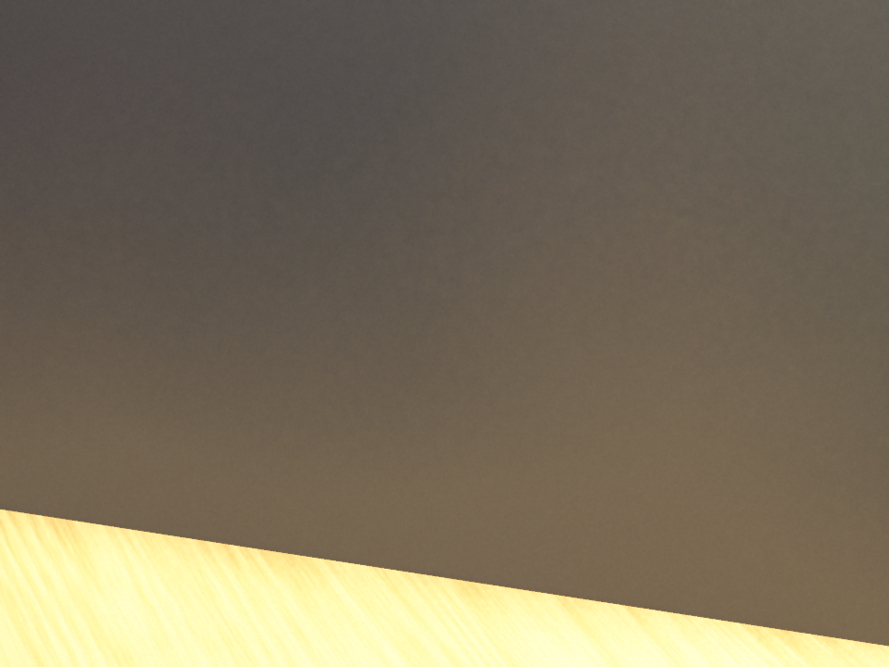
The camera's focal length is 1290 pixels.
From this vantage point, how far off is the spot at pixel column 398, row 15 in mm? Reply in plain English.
About 256 mm.
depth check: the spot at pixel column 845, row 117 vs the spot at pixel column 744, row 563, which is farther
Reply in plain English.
The spot at pixel column 744, row 563 is deeper.
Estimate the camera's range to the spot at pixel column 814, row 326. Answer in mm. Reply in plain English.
Looks like 279 mm.
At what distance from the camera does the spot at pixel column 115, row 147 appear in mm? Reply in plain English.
Looks like 289 mm.
